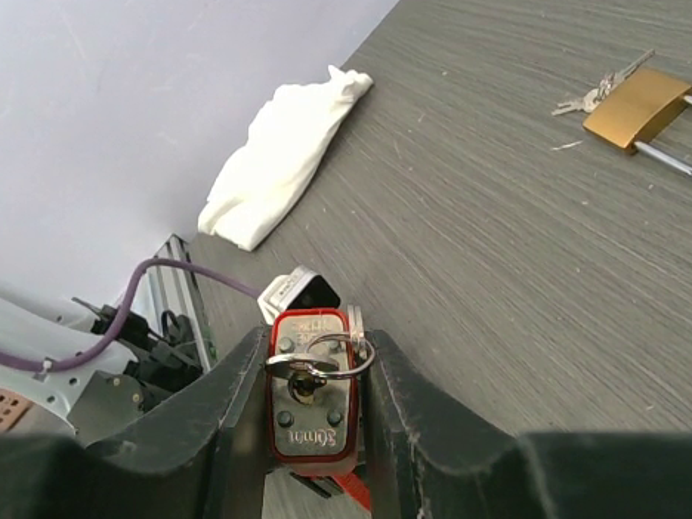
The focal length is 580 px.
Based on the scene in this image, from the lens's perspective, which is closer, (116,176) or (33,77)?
(33,77)

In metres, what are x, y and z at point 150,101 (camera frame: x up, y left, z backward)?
(0.217, 0.268, -0.787)

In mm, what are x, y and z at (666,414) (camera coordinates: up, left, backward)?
(-81, -166, -304)

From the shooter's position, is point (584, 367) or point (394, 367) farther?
point (584, 367)

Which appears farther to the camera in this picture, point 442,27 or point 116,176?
point 116,176

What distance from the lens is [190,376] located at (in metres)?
0.442

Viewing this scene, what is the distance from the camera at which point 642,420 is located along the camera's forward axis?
1.017 ft

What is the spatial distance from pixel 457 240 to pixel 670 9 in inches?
9.26

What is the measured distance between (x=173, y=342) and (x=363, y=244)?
281 millimetres

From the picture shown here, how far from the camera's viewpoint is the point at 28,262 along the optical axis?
2.729ft

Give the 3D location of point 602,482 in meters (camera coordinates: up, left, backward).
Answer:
(-0.013, -0.015, -0.033)

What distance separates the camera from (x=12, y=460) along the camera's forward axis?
3.3 cm

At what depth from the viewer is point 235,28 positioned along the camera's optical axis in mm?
782

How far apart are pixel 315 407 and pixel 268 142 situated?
61.8 centimetres

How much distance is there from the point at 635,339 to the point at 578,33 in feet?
0.970

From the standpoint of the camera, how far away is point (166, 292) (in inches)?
31.70

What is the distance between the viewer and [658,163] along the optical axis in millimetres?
385

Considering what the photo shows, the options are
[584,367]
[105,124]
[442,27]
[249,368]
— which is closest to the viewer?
[249,368]

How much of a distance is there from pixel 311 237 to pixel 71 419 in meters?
0.317

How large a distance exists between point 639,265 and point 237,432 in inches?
13.27

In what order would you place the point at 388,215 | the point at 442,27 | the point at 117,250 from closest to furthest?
the point at 388,215 < the point at 442,27 < the point at 117,250

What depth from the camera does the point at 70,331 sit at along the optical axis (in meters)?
0.385

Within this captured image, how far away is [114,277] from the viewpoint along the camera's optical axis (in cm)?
89.4
